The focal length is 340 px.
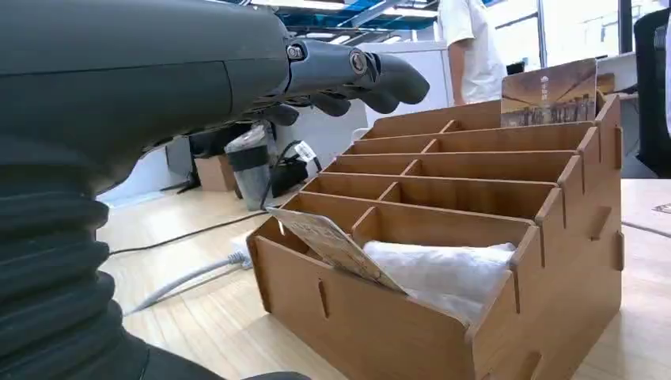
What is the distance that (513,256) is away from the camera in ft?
0.415

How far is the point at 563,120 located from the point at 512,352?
0.459 ft

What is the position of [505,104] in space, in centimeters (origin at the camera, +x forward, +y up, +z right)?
(22.8, 5.9, 11.1)

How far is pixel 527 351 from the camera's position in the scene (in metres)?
0.133

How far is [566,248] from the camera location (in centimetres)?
15.0

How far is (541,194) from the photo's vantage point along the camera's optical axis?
14.9 cm

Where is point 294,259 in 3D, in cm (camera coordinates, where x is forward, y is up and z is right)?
(20.6, -4.1, -2.8)

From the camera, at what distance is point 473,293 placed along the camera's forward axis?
0.448 ft

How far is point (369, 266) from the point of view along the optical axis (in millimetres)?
137

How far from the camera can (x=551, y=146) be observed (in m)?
0.185

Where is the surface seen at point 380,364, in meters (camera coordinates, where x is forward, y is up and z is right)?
(0.162, -0.083, 0.019)

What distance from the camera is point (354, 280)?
0.522 feet

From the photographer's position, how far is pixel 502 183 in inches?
6.35
